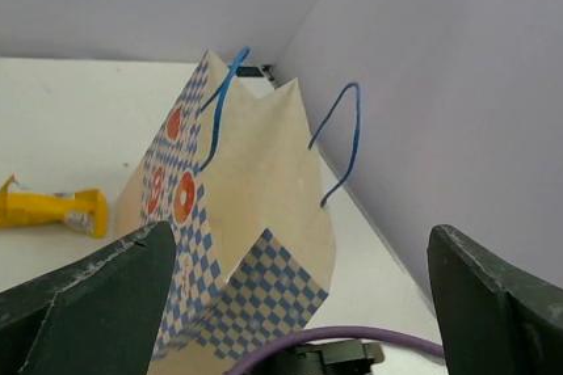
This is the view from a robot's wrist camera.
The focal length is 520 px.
<question>The paper bag at x=229, y=171 is how far from the camera?</question>
<answer>Somewhere near 17.6 inches.</answer>
<question>Should you shift left or right to be lined up with the paper bag at x=229, y=171?</question>
<answer>Left, judging by the image.</answer>
